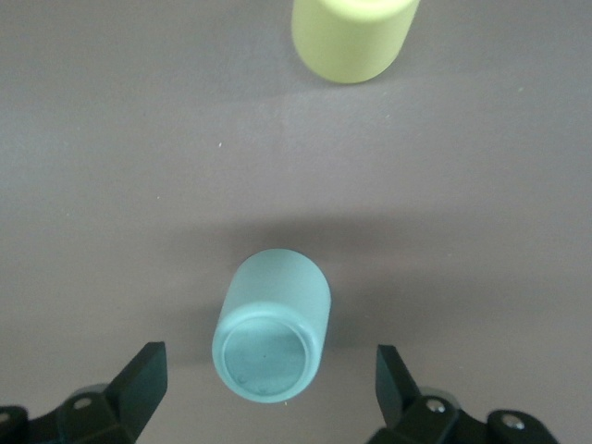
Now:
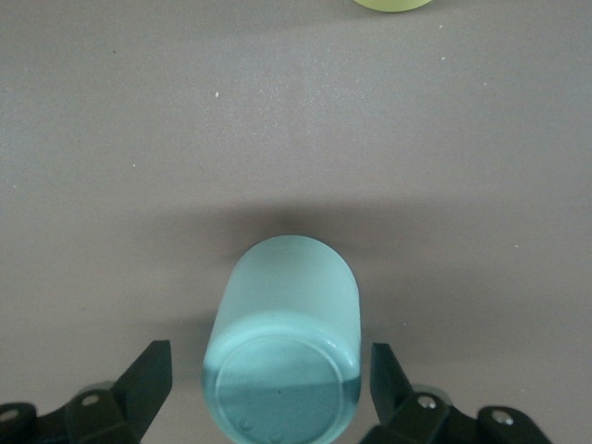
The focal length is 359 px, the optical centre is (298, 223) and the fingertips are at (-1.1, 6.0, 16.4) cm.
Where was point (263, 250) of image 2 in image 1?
[255, 260]
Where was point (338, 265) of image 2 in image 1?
[311, 270]
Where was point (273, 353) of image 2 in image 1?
[260, 329]
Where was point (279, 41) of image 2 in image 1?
[266, 105]
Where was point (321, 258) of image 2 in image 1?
[299, 266]
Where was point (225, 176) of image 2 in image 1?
[227, 204]
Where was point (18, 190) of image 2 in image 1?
[71, 217]
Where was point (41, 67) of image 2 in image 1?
[89, 126]
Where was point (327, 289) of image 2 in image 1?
[300, 288]
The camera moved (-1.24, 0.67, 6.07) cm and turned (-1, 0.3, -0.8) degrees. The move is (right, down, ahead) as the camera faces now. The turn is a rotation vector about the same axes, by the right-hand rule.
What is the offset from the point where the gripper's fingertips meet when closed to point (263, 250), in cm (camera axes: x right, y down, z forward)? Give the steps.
Match in image 1: (255, 260)
Lens distortion: small
Corrected for the turn = (255, 260) rotated by (1, -0.3, 0.8) degrees = (253, 253)
Disparity in x = 253 - 263 = -10 px
Pixels from centre = 253 - 298 = -45 px
Depth = (focal length * move right - pixels from centre * move ahead) / disparity = (359 * (-1.24) - (-45) * 6.07) / (-10) = (-445.16 - (-273.15)) / (-10) = -172.01 / (-10) = 17.2 cm
Right of the camera = (x - centre x) * depth / focal length = (263 - 298) * 17.2 / 359 = -1.7 cm
Down from the camera = (y - centre y) * depth / focal length = (250 - 223) * 17.2 / 359 = 1.3 cm
From the fingertips = (right, down, depth) - fingertips = (-1.7, 1.3, 17.2) - (-1.1, 6.0, 16.4) = (-0.6, -4.7, 0.8) cm
Is that point where the fingertips would close? no
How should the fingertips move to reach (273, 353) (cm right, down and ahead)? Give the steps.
Match in image 1: (260, 329)
Lens distortion: small
Corrected for the turn = (260, 329) rotated by (1, -0.3, 0.8) degrees = (257, 322)
Disparity in y = 322 - 353 = -31 px
Pixels from centre = 322 - 223 = 99 px
Depth = (focal length * move down - pixels from centre * move ahead) / disparity = (359 * 0.67 - 99 * 6.07) / (-31) = (240.53 - 600.93) / (-31) = -360.4 / (-31) = 11.6 cm
Right of the camera = (x - centre x) * depth / focal length = (273 - 298) * 11.6 / 359 = -0.8 cm
Down from the camera = (y - centre y) * depth / focal length = (353 - 223) * 11.6 / 359 = 4.2 cm
From the fingertips = (right, down, depth) - fingertips = (-0.8, 4.2, 11.6) - (-1.1, 6.0, 16.4) = (0.3, -1.8, -4.8) cm
Is that point where the fingertips would close? no
